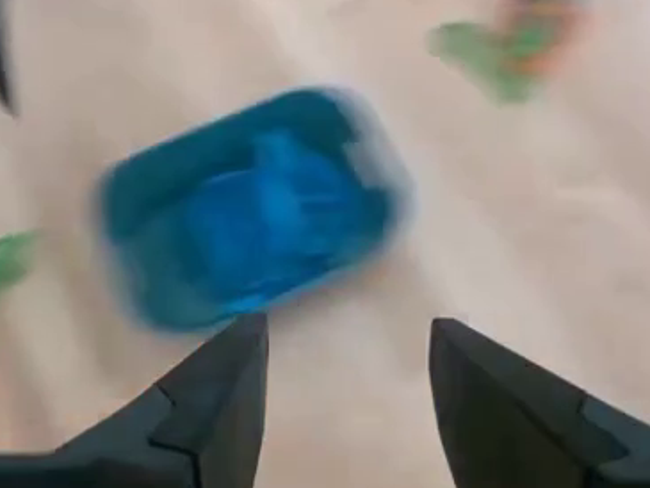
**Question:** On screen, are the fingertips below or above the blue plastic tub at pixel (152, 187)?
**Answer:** Below.

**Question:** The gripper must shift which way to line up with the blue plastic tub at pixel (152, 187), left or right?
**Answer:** Left.

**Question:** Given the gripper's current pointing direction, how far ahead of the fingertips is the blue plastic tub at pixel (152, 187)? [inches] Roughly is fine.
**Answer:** 9 in.

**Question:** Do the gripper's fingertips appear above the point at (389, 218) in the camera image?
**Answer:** No.

